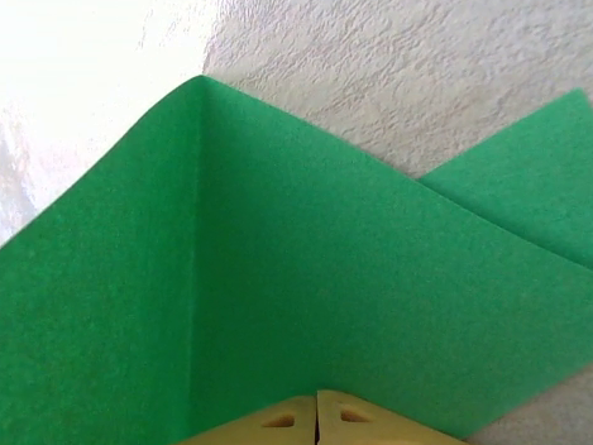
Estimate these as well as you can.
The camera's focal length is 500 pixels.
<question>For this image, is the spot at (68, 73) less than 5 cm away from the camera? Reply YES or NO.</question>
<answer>NO</answer>
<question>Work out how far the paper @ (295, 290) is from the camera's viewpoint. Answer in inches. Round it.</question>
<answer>3 in</answer>
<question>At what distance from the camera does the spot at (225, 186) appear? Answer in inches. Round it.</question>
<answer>3 in</answer>
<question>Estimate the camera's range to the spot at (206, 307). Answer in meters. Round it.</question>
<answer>0.09 m</answer>
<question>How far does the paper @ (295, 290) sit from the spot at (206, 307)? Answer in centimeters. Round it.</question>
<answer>2 cm</answer>
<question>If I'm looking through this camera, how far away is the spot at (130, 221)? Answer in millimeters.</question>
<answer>70 mm</answer>
